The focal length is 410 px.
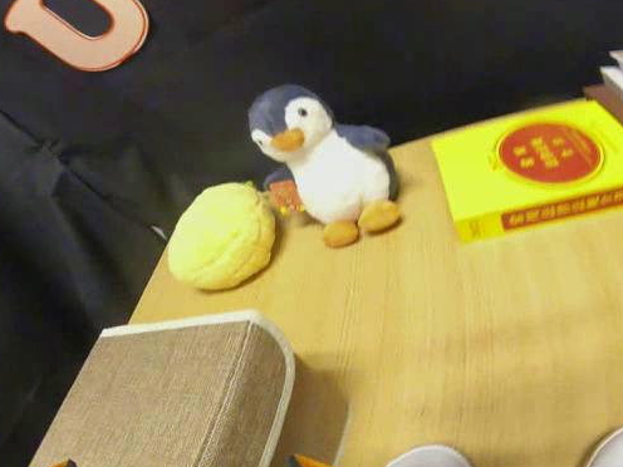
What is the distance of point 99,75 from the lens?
0.761m

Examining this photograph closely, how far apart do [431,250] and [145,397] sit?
1.141ft

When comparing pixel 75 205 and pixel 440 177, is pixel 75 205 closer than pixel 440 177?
No

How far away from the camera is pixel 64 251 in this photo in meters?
0.876

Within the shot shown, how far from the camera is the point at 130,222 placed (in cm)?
102.3

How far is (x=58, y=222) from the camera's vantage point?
2.863 ft

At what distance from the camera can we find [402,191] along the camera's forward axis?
56.7 cm

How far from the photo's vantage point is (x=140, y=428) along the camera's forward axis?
23.3 cm

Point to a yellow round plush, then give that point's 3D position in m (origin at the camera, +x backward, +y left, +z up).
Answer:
(222, 236), at (-0.537, 0.116, -0.004)

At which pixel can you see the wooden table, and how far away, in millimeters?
(515,333), 336 millimeters

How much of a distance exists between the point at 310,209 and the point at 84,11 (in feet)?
2.074

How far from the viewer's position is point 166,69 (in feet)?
2.397

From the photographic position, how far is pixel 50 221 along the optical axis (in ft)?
2.827

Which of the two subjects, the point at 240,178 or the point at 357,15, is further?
the point at 240,178

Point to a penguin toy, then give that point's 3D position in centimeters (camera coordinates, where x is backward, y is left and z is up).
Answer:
[330, 158], at (-50.7, -2.8, 10.5)

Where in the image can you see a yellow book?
(540, 167)

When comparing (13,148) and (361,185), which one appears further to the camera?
(13,148)

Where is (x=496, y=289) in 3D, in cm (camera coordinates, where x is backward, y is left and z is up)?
(-38.1, -18.9, -5.3)

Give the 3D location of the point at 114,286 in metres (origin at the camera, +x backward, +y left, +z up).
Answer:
(-0.953, 0.497, -0.150)

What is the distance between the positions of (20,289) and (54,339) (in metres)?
0.162

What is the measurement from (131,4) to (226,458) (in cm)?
80.5
